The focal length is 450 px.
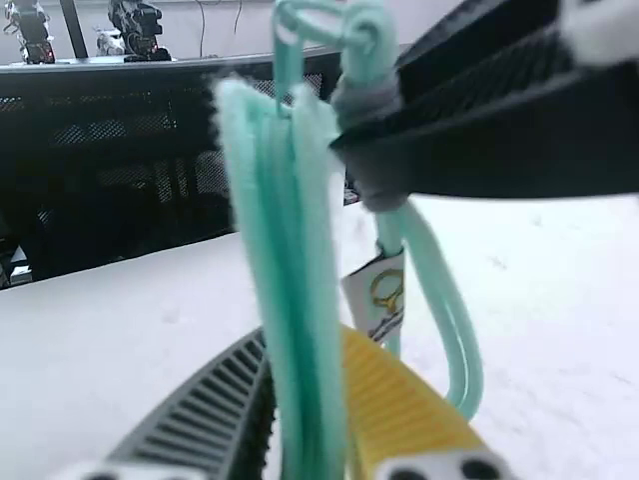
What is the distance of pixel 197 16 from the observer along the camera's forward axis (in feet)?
5.555

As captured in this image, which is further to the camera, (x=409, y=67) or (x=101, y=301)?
(x=101, y=301)

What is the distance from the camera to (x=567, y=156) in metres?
0.066

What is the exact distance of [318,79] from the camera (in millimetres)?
643

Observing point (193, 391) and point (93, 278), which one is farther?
point (93, 278)

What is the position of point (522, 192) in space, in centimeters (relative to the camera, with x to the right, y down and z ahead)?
(3.3, -0.8, 7.4)

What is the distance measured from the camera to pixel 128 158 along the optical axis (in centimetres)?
58.0

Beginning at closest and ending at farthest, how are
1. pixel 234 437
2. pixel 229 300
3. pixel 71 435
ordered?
1. pixel 234 437
2. pixel 71 435
3. pixel 229 300

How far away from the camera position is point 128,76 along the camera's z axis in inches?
19.80

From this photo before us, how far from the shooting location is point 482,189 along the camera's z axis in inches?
3.09

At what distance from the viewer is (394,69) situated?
0.110m

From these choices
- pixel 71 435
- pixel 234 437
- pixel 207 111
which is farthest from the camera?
pixel 207 111

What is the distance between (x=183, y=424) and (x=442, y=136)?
0.074 m

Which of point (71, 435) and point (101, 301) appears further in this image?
point (101, 301)

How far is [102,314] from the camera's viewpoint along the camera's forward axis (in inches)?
15.55

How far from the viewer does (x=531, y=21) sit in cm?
9.4

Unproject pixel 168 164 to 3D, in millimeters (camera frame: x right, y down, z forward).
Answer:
(-208, -104, 613)

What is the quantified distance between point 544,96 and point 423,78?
0.164ft

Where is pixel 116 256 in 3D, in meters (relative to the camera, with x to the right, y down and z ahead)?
(-0.296, 0.022, 0.652)

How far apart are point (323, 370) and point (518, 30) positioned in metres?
0.084

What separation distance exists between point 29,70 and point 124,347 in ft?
0.981

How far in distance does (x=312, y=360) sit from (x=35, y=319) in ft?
1.263

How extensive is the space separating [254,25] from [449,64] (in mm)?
1889
